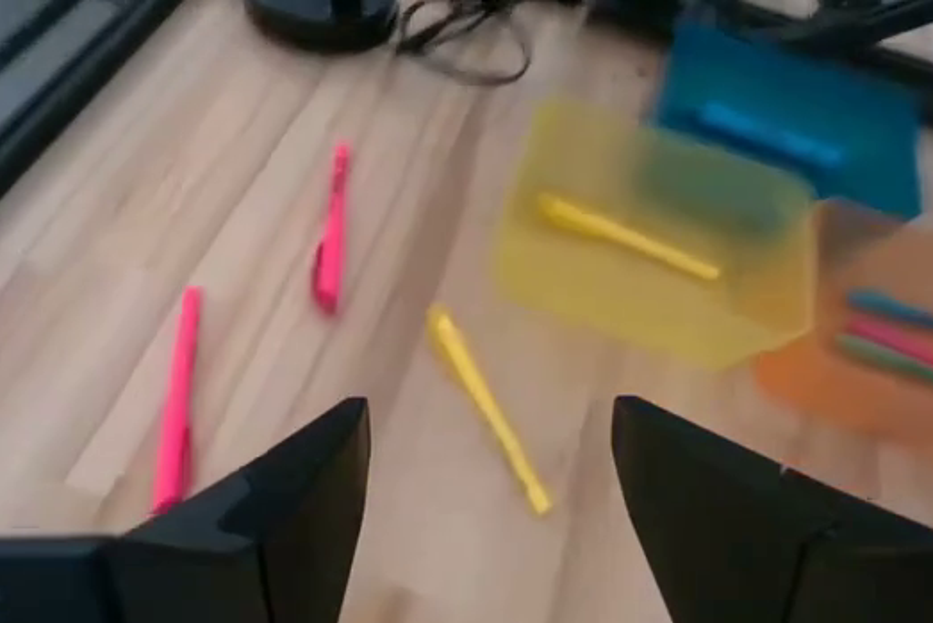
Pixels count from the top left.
[request] If the picture were gradually cropped from its right side, which of the yellow marker at column 445, row 332 or the pink marker at column 864, row 329 would survive longer?
[reply] the yellow marker
[request] If this photo were rotated 180 degrees, would the pink marker at column 864, row 329 end up right of centre?
[reply] no
